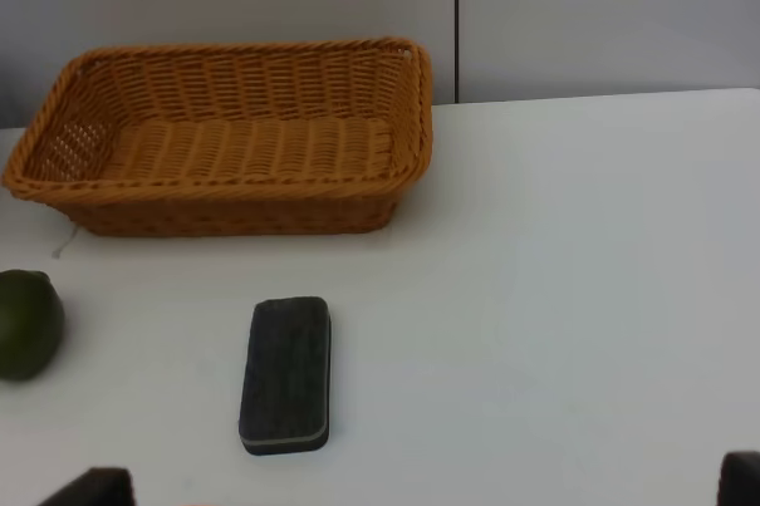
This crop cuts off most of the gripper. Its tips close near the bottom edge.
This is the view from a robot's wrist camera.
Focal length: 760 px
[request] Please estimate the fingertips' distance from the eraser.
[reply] about 34 cm
